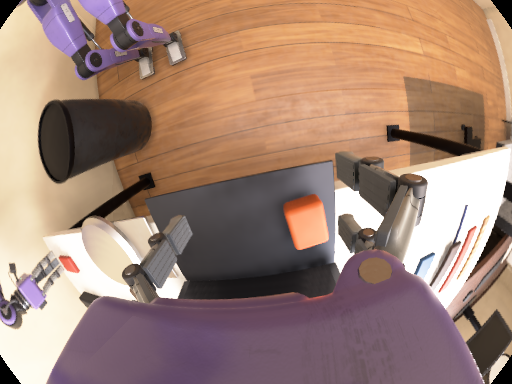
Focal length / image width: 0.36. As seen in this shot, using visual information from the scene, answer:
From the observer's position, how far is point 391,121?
32.52 inches

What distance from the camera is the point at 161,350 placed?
2.0cm

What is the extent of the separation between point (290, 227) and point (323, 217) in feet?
0.131

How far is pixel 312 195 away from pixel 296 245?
0.210ft

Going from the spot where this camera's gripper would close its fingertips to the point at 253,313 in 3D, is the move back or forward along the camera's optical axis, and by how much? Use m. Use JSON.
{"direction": "back", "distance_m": 0.118}

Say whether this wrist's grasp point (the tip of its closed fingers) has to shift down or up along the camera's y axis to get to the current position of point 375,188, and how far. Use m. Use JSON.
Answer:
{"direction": "up", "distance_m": 0.018}

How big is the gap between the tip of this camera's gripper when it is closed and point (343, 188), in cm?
13.3

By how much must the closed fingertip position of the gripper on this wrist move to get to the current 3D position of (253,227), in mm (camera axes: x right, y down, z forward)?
(-7, 31, 93)

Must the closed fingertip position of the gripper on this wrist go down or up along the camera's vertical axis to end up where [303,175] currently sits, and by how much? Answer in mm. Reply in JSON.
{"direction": "up", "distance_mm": 36}

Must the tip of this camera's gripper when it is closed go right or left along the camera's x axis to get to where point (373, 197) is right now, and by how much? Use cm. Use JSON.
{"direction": "right", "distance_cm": 5.7}

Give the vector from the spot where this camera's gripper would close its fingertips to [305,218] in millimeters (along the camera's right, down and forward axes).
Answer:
(52, 13, 52)

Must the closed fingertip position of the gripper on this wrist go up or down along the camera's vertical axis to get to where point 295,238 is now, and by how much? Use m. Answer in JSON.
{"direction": "down", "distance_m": 0.039}

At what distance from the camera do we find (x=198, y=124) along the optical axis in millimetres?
887

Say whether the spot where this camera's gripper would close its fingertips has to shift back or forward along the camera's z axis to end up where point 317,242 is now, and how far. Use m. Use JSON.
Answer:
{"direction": "forward", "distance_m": 0.064}

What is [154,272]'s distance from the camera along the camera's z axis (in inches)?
3.68

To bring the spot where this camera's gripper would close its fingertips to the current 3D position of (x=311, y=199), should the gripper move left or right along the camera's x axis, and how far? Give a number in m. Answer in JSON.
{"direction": "right", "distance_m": 0.060}

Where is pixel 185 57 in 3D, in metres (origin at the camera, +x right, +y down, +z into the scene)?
(-0.368, -0.702, 0.724)

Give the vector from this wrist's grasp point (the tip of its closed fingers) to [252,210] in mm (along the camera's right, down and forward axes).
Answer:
(-8, 7, 83)

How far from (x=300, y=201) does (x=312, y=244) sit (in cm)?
5.7

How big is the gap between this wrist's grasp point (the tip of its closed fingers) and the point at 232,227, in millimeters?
105
